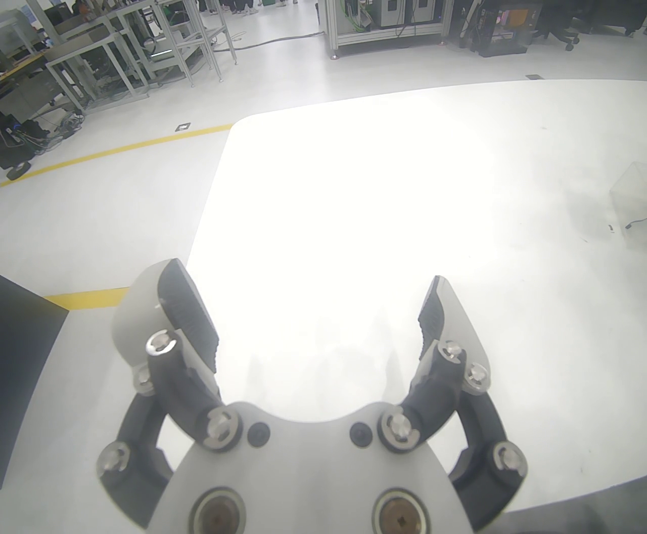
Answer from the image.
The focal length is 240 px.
(1) how far away is the surface at (82,428) from the camera in this shot
In inches, please. Round it.
Solution: 34 inches.
(2) how far away is the surface at (70,383) from the camera in this shot
In inches, please. Round it.
Solution: 38 inches.
(3) how far away is the surface at (272,152) from the camera in this shot
In inches, please. Round it.
Solution: 16 inches.
(4) how far away is the surface at (231,220) from the camera in this shot
In inches, please. Round it.
Solution: 13 inches.
(5) how far away is the surface at (151,47) from the camera in this shot
In inches, please. Round it.
Solution: 117 inches.
